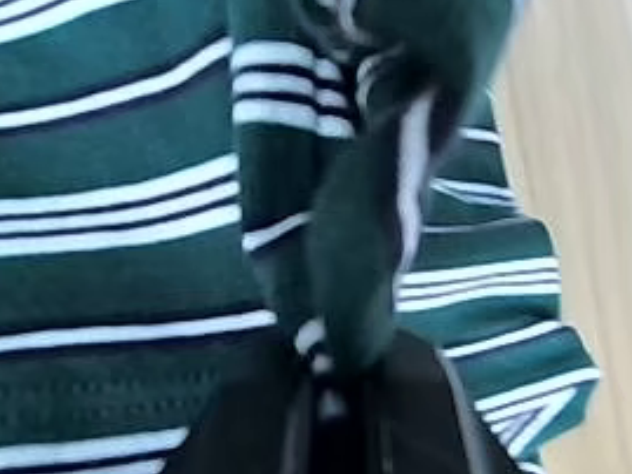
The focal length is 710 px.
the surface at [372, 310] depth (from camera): 71 millimetres
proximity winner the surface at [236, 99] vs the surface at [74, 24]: the surface at [236, 99]
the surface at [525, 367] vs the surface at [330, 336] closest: the surface at [330, 336]
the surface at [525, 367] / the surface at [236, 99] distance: 86 millimetres
